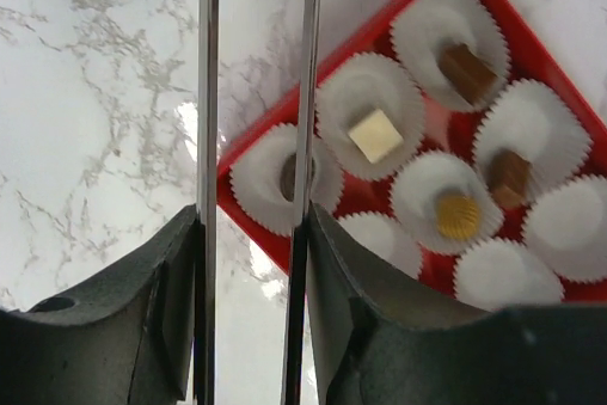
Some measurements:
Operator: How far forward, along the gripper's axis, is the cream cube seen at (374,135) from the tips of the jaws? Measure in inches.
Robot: 5.1 inches.
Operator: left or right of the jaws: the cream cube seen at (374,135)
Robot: Right.
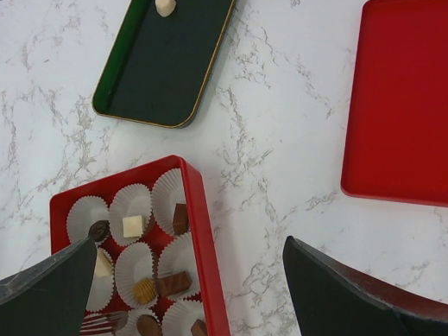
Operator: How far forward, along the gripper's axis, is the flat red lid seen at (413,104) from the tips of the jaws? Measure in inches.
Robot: 9.2 inches.
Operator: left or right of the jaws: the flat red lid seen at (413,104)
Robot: Right.
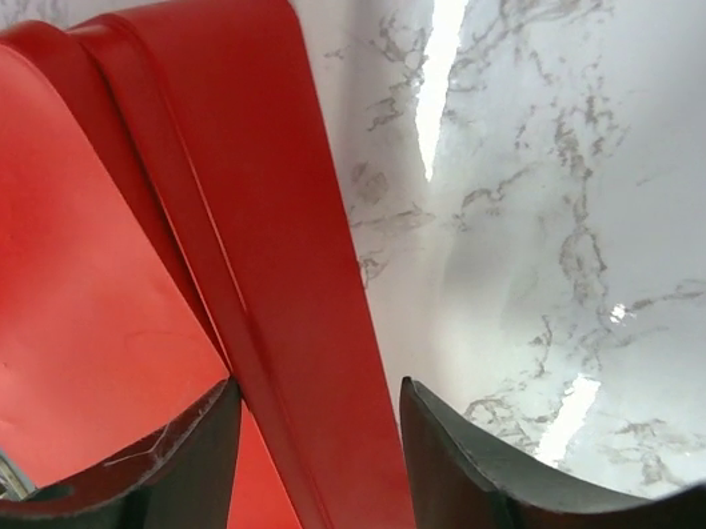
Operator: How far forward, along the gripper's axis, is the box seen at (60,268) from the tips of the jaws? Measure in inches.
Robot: 0.9 inches.
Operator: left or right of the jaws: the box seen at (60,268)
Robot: Left.
